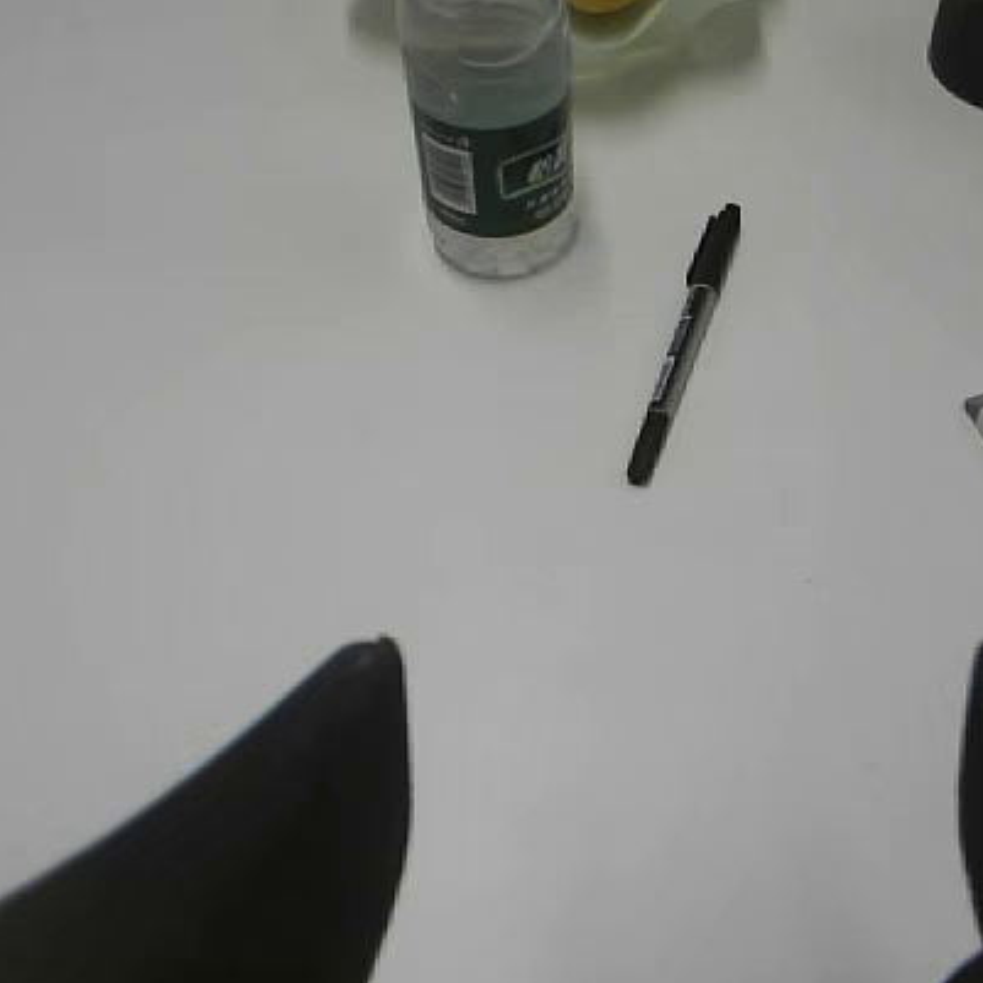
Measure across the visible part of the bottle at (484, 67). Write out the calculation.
True size ≈ 5.6 cm
Edge pixels: (406, 70), (570, 65)
Size in the image = √((570 − 406)² + (70 − 65)²) = 164 px
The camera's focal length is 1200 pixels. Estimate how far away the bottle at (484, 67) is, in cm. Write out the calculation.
Depth = focal length × true size ÷ size in the image = 1200 × 5.6 ÷ 164 = 41.0 cm
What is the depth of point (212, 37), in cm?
56.8
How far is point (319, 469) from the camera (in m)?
0.421
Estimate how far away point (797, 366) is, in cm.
45.6
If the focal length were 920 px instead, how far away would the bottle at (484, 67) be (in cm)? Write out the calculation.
Depth = focal length × true size ÷ size in the image = 920 × 5.6 ÷ 164 = 31.4 cm
